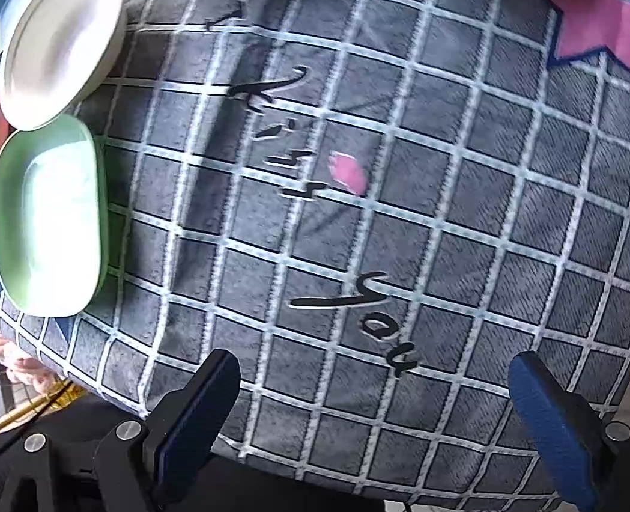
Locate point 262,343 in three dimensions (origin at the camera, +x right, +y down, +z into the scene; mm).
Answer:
(-32, 52, 216)

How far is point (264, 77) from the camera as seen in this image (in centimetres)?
19.5

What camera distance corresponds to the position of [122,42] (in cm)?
20.0

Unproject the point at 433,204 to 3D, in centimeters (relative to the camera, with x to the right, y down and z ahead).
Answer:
(6.3, -2.8, 18.9)

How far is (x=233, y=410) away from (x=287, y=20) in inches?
9.50

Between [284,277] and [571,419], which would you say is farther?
[284,277]

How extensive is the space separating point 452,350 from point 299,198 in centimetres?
12.2

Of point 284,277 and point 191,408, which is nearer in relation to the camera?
point 191,408

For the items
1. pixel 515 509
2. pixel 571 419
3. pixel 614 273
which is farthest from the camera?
pixel 515 509

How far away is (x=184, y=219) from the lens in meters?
0.213

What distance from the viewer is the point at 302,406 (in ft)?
0.705

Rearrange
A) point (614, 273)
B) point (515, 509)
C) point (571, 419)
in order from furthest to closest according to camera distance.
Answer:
1. point (515, 509)
2. point (614, 273)
3. point (571, 419)

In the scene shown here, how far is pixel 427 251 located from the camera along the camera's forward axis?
19.3 cm

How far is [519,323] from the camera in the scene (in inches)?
7.37

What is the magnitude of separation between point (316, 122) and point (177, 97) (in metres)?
0.092

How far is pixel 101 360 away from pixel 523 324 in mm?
282

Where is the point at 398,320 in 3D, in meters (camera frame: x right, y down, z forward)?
(0.046, 0.036, 0.201)

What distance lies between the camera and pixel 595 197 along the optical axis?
0.549 ft

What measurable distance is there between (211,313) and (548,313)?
0.661ft

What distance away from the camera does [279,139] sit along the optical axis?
19.9 centimetres

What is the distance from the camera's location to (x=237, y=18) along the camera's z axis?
0.630 ft

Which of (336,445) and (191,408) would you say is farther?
(336,445)

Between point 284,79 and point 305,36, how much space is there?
0.029 metres
